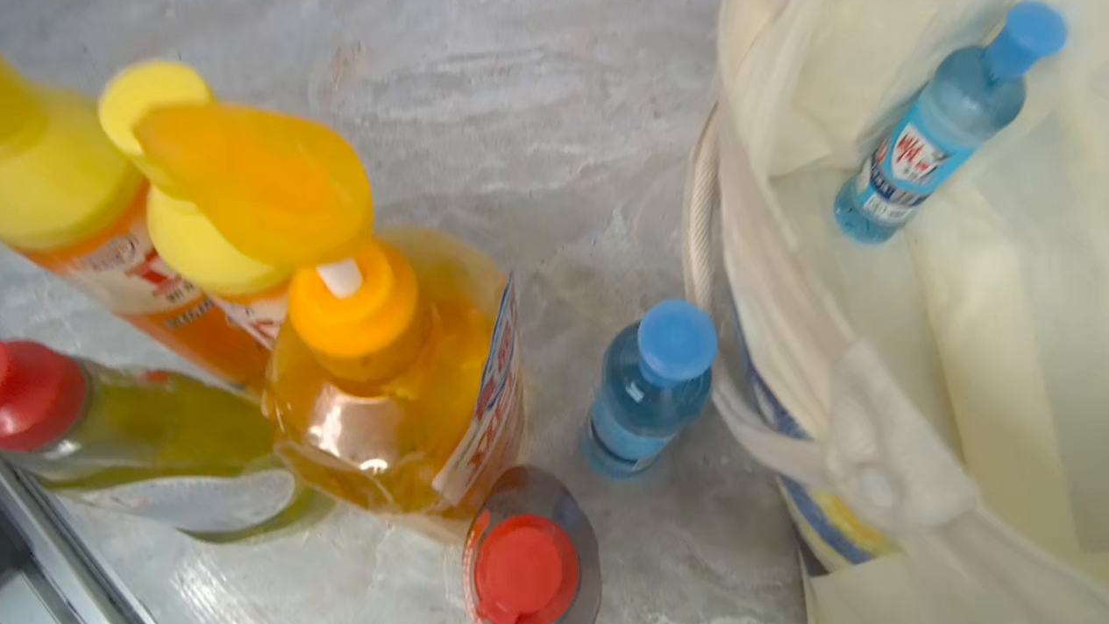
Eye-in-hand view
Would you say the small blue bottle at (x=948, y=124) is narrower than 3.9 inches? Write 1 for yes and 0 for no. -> 1
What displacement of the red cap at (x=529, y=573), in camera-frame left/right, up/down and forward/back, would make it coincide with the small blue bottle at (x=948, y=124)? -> right: 8.6 inches, up: 7.1 inches and forward: 6.9 inches
